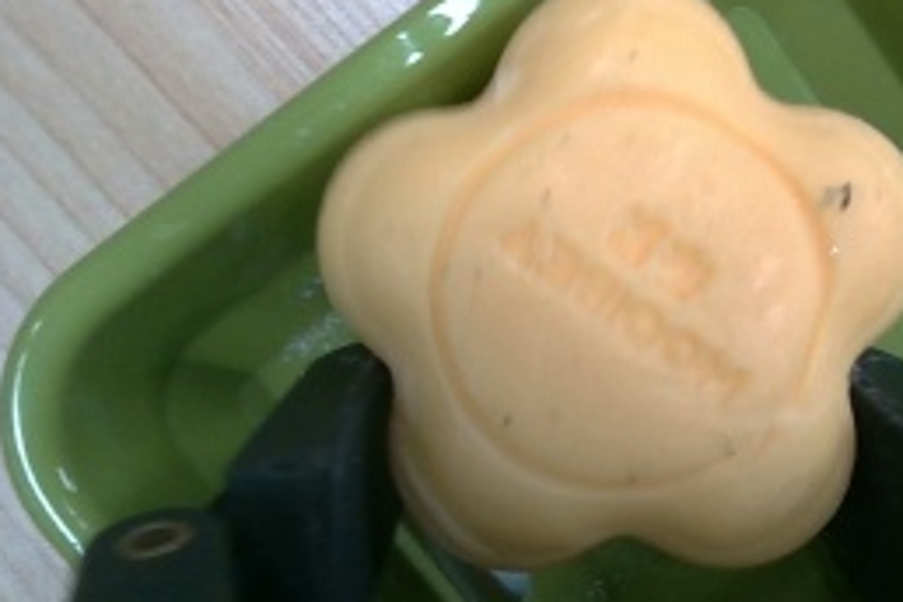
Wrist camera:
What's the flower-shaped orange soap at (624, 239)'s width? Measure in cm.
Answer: About 5.7 cm.
